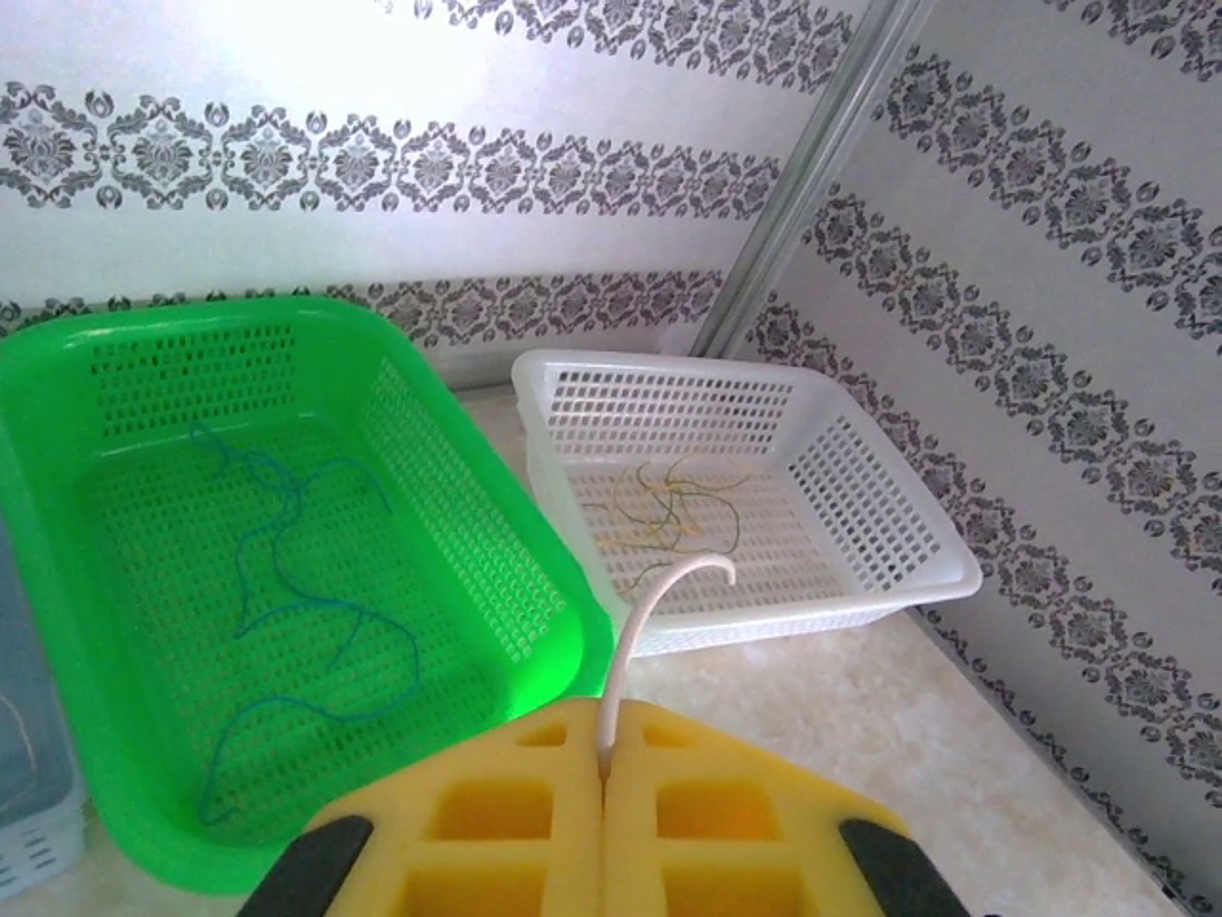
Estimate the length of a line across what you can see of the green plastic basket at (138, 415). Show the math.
Real size ~ 27.2 cm
Edge pixels: (50, 659), (468, 421)
Size in the image = sqrt((468 - 50)**2 + (659 - 421)**2) = 481 px
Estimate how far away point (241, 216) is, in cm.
49.8
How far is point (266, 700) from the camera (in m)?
0.433
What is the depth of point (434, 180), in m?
0.557
